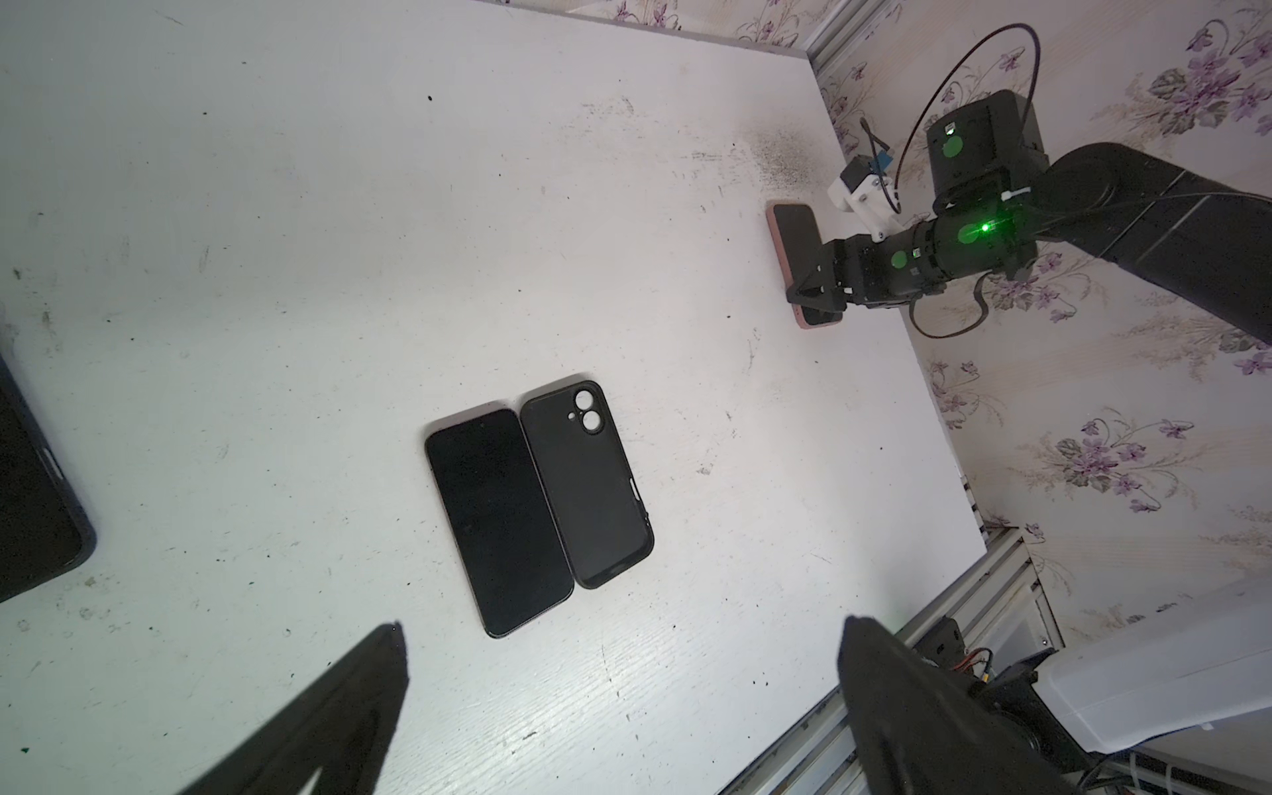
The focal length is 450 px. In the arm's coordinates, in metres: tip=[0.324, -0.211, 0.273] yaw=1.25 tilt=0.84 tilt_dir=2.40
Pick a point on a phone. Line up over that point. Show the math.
Phone: at (479, 454)
Going straight down, the gripper lands at: (471, 569)
Gap right in the image ≈ -0.002 m
Gap up in the image ≈ 0.076 m
Image right, in the arm's axes = (cos(yaw), sin(yaw)) = (cos(1.25), sin(1.25)) = (0.315, 0.949)
Image up, in the arm's axes = (-sin(yaw), cos(yaw)) = (-0.949, 0.315)
Move = gap right · image right + gap up · image up = -0.002 · (0.315, 0.949) + 0.076 · (-0.949, 0.315) = (-0.073, 0.022) m
Target = tip + move = (0.324, -0.211) + (-0.073, 0.022) = (0.251, -0.189) m
Length of the move = √((-0.073)² + 0.022²) = 0.076 m
Lined up before the move (within 0.02 m)? 0.076 ≥ 0.02, so no
